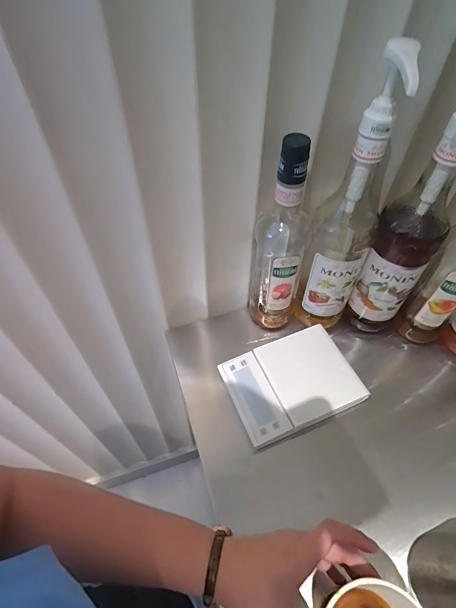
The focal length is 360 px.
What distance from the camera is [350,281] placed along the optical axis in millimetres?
515

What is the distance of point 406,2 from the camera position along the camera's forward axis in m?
0.345

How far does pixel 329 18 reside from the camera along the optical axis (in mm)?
330

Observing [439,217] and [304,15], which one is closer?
[304,15]

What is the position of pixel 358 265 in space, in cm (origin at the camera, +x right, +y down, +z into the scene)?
(17.8, -5.3, 49.0)

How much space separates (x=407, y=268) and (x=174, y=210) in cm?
32.2

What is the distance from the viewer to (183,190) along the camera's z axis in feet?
1.494

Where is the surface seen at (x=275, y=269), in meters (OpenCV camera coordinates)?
(0.065, -0.047, 0.489)

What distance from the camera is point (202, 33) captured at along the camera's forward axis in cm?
30.4

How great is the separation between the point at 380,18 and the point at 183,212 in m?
0.292

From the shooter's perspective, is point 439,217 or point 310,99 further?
point 439,217

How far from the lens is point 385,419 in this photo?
832 mm

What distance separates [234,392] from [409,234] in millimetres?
316

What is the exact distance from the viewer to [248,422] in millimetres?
492

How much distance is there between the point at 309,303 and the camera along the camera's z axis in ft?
1.852

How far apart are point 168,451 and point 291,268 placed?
0.871 metres

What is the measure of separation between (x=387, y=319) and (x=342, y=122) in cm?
30.7

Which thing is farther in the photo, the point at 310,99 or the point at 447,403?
the point at 447,403

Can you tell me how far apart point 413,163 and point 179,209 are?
33.7 centimetres

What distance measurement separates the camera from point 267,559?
0.306 metres

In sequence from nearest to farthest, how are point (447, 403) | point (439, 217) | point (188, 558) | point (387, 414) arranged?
point (188, 558) < point (439, 217) < point (447, 403) < point (387, 414)

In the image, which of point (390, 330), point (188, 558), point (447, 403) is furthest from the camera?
point (447, 403)

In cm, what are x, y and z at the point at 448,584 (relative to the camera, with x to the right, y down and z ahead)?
(21.6, 27.4, 35.2)
